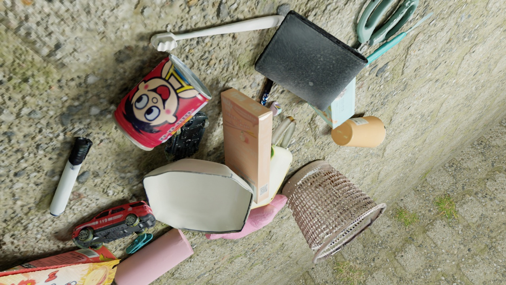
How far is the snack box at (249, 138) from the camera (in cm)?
52.7
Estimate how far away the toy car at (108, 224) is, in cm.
55.5
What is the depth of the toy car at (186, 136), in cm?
50.0
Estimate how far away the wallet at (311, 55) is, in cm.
47.8
